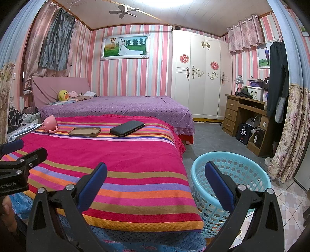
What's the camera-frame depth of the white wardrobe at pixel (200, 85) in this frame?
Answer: 2.45 m
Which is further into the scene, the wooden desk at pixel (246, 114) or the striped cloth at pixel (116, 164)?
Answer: the wooden desk
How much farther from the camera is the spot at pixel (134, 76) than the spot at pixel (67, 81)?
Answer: 0.98 m
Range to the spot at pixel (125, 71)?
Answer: 2.87 m
